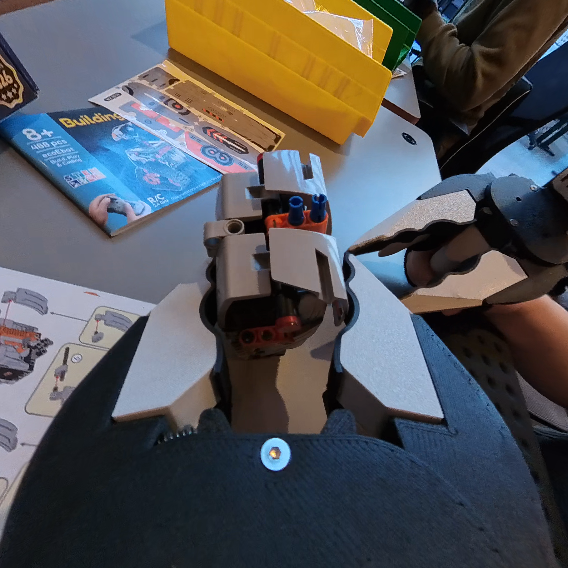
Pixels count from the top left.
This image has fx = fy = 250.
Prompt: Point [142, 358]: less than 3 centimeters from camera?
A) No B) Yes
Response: A) No

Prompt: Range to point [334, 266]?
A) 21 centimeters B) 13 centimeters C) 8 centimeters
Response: C) 8 centimeters

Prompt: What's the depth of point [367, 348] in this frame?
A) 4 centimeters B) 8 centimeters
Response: B) 8 centimeters

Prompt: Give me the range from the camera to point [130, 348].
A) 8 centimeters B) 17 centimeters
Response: A) 8 centimeters

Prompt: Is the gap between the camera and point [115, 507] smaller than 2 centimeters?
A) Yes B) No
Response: B) No

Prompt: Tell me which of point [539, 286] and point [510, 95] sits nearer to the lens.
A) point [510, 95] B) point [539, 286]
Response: B) point [539, 286]

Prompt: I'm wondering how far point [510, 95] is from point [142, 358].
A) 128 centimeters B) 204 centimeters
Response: A) 128 centimeters

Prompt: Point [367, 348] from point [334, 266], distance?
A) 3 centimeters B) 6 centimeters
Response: A) 3 centimeters

